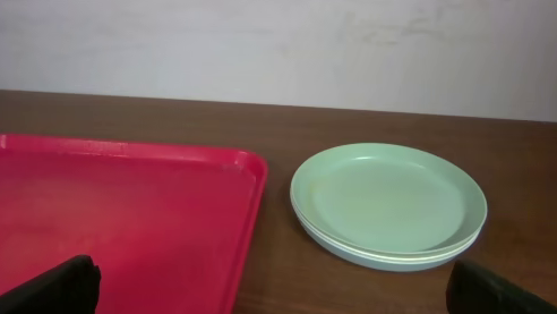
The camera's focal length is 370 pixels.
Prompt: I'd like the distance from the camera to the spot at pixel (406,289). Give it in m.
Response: 0.305 m

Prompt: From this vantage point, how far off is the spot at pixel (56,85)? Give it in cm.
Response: 67.6 cm

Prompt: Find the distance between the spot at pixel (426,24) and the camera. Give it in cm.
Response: 53.7 cm

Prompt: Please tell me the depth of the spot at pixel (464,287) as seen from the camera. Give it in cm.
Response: 8.9 cm

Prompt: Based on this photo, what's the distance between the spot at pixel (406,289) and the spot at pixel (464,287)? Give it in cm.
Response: 23.7 cm

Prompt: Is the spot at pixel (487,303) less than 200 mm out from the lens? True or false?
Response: true

